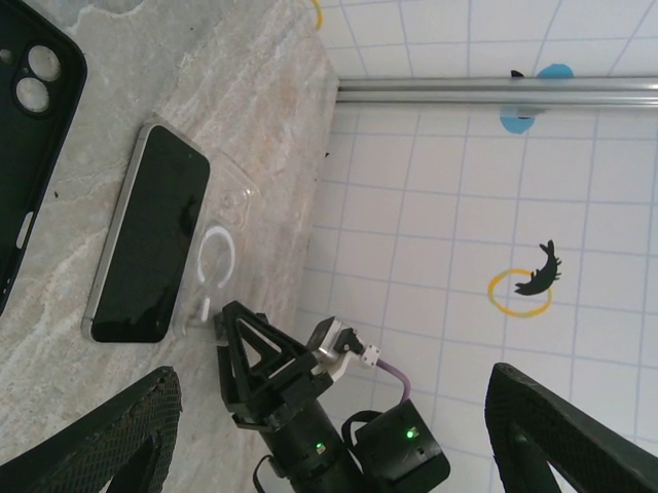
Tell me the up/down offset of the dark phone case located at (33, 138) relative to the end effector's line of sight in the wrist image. 3.1 centimetres up.
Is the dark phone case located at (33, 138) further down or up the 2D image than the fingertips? Up.
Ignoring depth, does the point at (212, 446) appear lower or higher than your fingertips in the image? Lower.
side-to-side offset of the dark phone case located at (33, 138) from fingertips 14.8 centimetres to the left.
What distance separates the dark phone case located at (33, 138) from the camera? Approx. 19.7 centimetres.
